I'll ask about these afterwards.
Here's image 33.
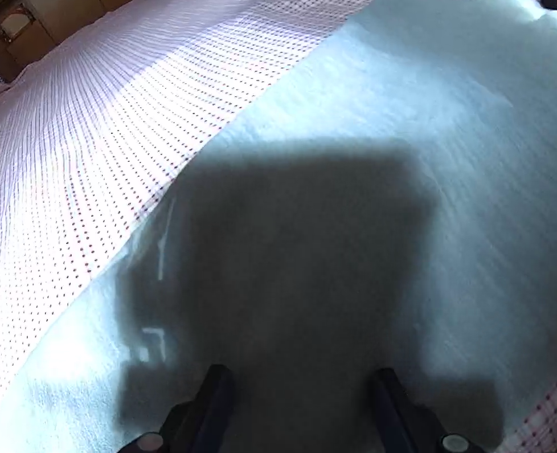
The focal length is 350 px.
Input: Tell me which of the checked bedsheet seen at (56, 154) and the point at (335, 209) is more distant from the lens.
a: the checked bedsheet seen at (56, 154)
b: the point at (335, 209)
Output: a
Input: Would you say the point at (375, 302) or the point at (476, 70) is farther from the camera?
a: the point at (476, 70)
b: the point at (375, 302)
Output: a
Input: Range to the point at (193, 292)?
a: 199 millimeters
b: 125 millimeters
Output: b
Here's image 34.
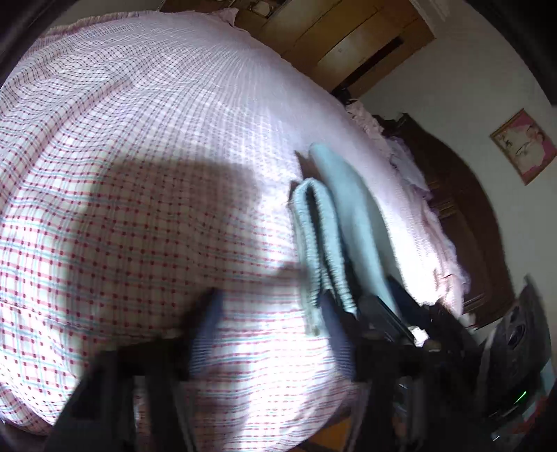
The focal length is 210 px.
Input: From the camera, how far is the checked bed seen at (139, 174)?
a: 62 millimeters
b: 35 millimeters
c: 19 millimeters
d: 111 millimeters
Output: d
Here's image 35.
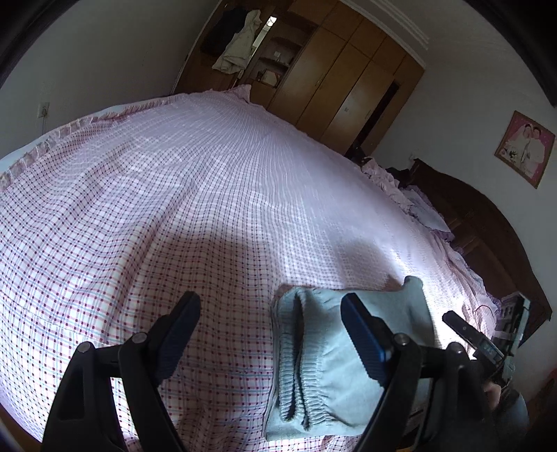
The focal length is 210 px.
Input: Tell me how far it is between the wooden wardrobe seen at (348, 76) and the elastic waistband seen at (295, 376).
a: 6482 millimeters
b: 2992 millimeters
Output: b
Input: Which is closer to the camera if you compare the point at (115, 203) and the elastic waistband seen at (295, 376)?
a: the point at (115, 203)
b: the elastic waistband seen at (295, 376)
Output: b
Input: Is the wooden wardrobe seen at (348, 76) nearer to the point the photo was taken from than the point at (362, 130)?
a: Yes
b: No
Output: a
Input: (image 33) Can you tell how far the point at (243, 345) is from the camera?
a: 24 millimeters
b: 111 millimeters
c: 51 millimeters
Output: b
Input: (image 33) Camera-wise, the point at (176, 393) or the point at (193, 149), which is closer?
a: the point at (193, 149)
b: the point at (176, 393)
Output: b
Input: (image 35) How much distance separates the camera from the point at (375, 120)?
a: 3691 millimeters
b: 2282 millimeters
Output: b
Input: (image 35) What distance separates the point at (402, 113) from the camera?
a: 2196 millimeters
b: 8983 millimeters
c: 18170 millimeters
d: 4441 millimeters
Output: a
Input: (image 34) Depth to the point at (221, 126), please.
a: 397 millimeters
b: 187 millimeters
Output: b
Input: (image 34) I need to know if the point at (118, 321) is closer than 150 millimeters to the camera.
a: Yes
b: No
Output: a
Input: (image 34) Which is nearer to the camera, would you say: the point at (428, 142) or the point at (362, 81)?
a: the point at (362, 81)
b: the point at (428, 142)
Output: b
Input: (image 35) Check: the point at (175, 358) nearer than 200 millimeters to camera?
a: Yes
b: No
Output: a
